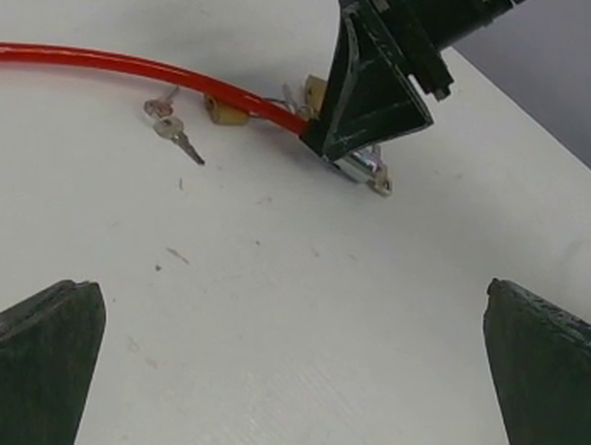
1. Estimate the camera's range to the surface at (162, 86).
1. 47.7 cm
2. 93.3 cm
1. 47.7 cm
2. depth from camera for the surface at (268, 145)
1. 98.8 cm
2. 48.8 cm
2. 48.8 cm
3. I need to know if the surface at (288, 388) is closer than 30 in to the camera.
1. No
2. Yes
2. Yes
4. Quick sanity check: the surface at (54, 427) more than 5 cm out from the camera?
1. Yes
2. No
1. Yes
